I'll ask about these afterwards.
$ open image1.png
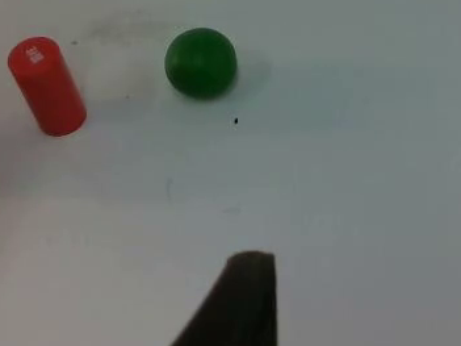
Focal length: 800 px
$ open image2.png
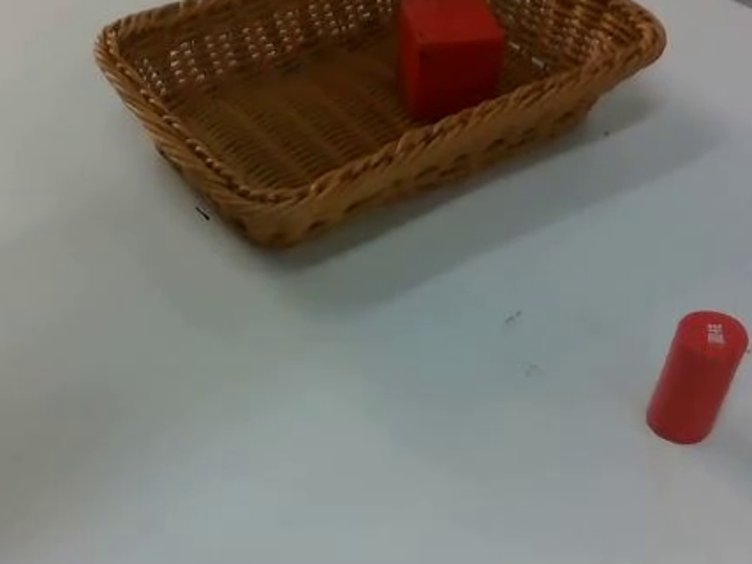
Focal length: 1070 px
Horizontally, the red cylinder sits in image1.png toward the left.
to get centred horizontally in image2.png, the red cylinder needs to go left.
